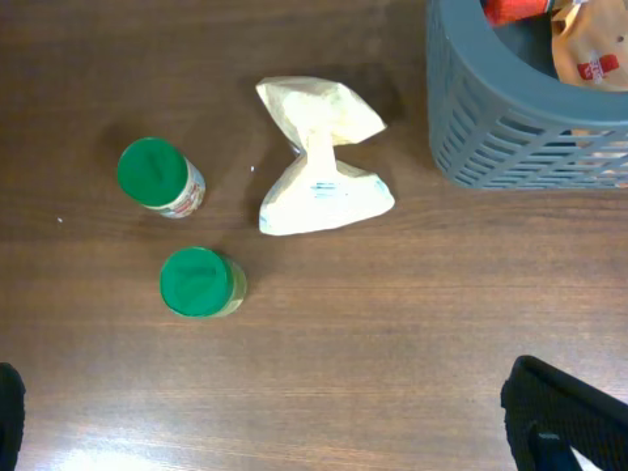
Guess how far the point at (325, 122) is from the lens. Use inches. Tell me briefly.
In camera coordinates, the point at (325, 122) has a depth of 16.6 inches.

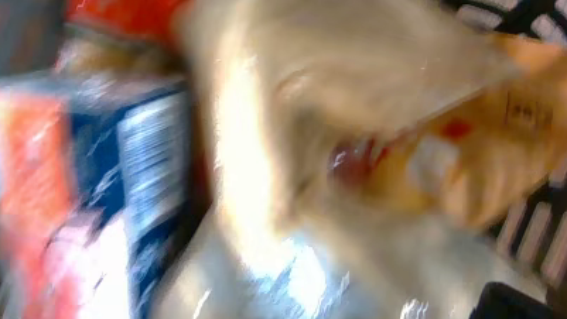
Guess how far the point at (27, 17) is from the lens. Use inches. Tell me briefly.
In camera coordinates, the point at (27, 17) has a depth of 8.3 inches.

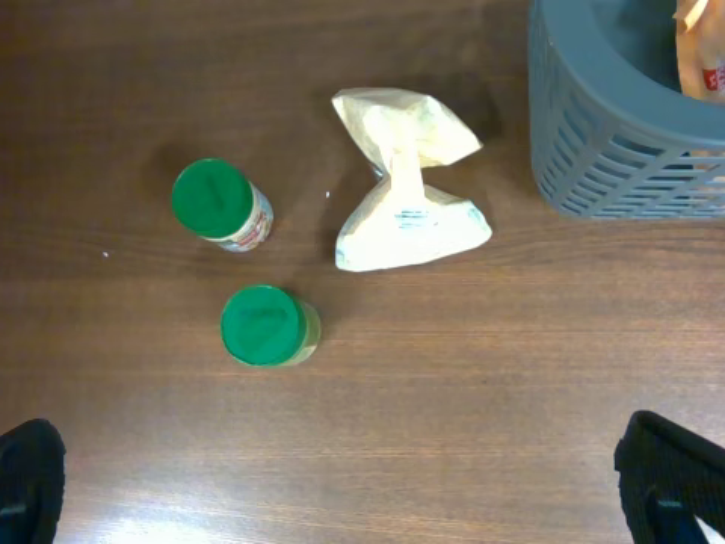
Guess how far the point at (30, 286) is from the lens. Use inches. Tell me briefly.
In camera coordinates, the point at (30, 286) has a depth of 20.7 inches.

